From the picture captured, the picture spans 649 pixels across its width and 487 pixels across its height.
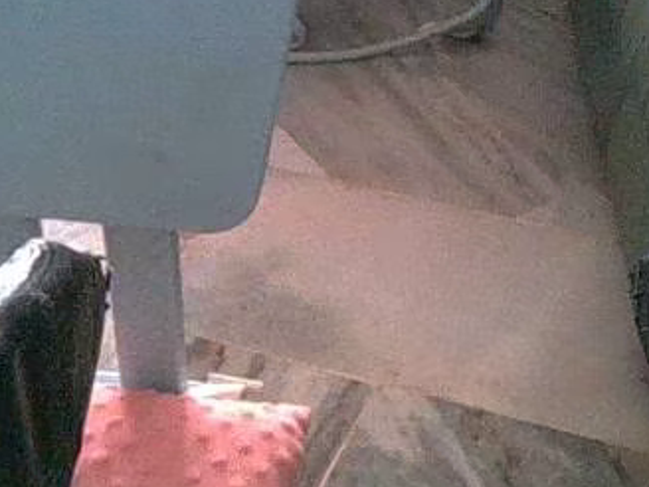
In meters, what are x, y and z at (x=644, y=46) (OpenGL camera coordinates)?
(0.349, 0.214, -0.875)

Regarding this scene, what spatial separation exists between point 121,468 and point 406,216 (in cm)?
69.8

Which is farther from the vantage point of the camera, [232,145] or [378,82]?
[378,82]

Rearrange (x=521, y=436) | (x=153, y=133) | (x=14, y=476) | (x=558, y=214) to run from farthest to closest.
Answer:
(x=558, y=214)
(x=521, y=436)
(x=153, y=133)
(x=14, y=476)

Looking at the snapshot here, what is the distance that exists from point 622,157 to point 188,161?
2.201 ft

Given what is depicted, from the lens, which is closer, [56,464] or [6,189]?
[56,464]

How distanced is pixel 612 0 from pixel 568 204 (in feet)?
0.942

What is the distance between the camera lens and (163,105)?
425 mm

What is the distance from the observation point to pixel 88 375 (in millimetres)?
98

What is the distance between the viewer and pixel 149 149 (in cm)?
44.6

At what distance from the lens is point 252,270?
1.050 m

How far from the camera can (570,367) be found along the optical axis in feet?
3.202

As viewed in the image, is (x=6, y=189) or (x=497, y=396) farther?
(x=497, y=396)

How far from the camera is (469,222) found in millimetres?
1114

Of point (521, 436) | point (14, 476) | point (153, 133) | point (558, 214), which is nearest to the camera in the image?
point (14, 476)

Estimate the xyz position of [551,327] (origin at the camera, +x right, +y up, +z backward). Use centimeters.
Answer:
(28.4, -10.6, -101.1)

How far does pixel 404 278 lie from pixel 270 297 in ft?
0.580

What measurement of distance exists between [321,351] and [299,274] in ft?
0.387

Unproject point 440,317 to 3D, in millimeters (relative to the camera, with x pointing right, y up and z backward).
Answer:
(146, -94, -1015)

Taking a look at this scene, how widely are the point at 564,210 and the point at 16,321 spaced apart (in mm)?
1124

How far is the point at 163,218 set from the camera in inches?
18.95

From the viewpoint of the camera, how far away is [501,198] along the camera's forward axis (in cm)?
114.6

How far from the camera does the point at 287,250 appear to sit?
1.072 metres
